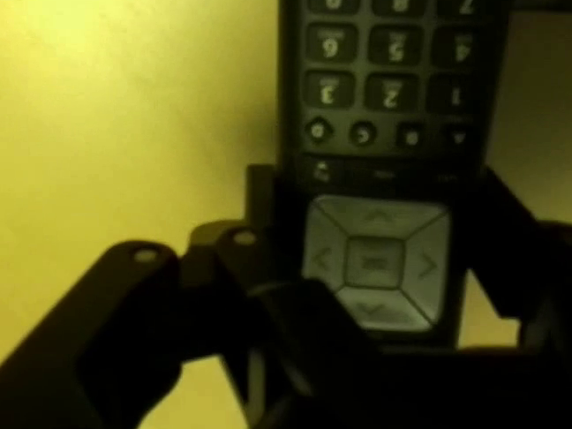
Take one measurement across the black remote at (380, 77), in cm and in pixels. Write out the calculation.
Physical span: about 4.4 cm
Edges: (280, 77), (497, 77)
Span in the image = 497 - 280 = 217 px
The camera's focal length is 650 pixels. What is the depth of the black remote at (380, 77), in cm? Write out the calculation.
Depth = focal length * physical span / span in the image = 650 * 4.4 / 217 = 13.2 cm
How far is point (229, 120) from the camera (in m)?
0.20
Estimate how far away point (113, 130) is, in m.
0.20
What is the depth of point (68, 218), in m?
0.21
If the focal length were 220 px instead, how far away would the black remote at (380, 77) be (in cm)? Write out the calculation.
Depth = focal length * physical span / span in the image = 220 * 4.4 / 217 = 4.5 cm
